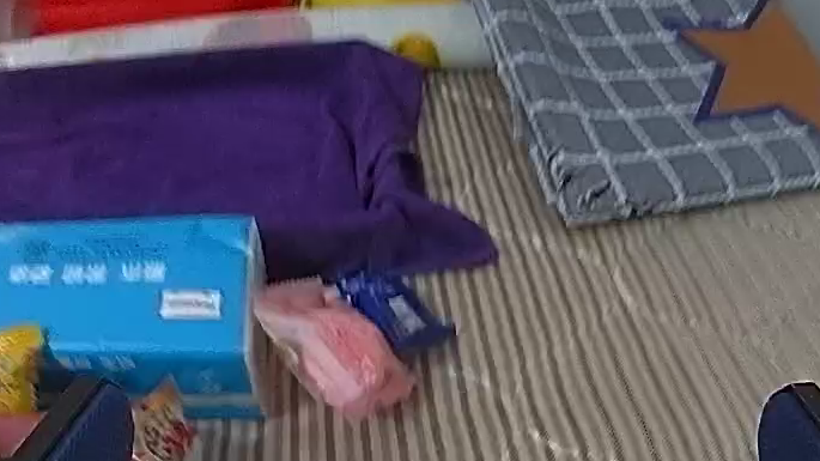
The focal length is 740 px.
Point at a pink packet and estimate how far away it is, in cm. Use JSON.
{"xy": [335, 350], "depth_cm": 30.6}
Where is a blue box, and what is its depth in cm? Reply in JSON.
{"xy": [135, 301], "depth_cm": 29.4}
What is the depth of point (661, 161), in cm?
45.4
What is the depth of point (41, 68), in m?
0.497
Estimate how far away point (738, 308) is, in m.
0.388
